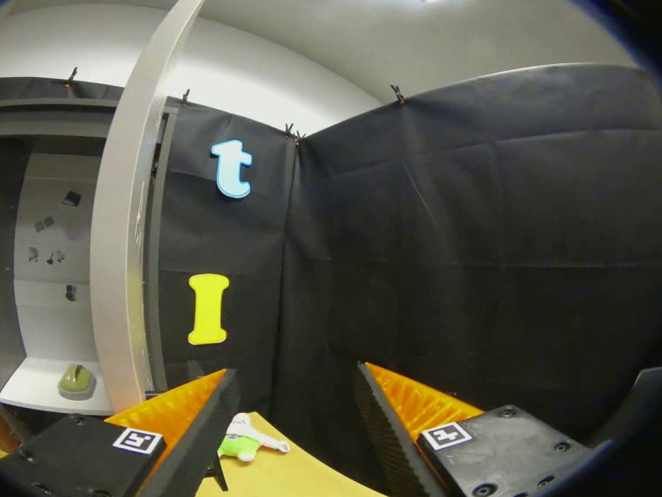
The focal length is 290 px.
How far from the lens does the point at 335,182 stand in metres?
1.157

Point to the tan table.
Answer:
(295, 491)

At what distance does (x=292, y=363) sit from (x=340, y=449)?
542mm

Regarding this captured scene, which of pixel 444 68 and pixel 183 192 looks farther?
pixel 444 68

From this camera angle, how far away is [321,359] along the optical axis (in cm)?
115.9

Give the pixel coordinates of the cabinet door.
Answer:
(131, 220)

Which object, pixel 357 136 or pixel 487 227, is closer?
pixel 487 227

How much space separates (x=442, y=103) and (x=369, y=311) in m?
0.825

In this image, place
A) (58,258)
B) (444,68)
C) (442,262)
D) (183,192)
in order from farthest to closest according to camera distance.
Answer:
(444,68), (183,192), (442,262), (58,258)

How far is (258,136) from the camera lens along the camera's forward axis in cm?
126.6

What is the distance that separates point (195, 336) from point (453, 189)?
1119 mm

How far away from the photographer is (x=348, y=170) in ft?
3.586

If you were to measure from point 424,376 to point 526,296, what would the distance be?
41.1 cm

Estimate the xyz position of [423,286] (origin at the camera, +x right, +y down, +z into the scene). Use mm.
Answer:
(277, 128, 815)

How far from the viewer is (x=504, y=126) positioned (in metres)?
0.605

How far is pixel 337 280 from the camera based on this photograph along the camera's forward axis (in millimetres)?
1117

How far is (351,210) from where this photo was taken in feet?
3.548

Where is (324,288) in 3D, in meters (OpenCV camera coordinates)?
(-0.023, 0.189, 1.181)

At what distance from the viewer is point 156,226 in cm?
42.8
